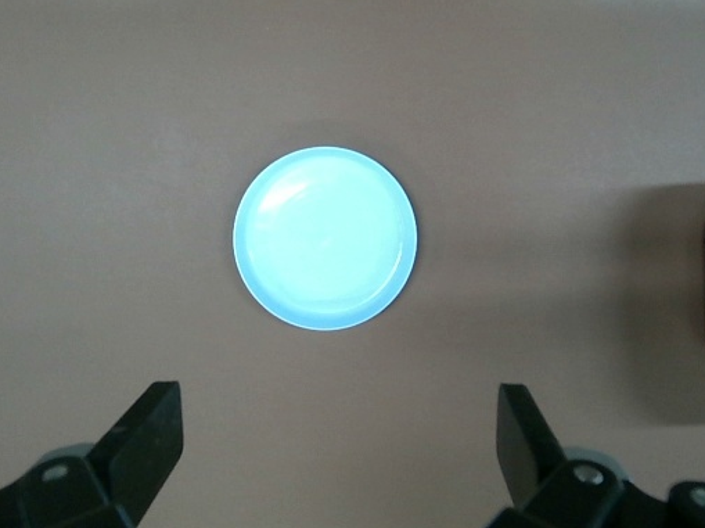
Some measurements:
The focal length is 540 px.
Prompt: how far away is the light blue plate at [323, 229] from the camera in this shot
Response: 55.7 cm

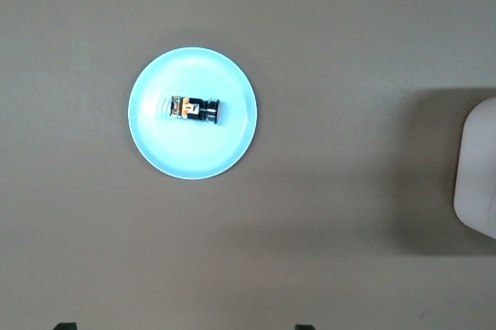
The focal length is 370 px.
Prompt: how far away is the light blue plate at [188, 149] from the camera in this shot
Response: 55.3 cm

